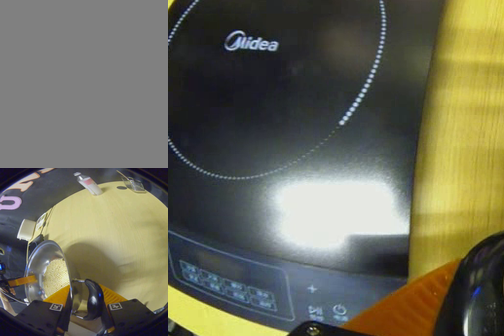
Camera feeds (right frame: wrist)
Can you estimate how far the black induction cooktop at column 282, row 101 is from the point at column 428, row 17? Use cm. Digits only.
12.2

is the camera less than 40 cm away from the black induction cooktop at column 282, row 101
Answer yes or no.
yes

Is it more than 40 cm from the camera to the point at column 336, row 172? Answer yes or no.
no

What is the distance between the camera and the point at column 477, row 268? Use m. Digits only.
0.107

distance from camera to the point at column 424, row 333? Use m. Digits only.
0.086

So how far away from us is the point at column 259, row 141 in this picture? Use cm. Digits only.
21.5

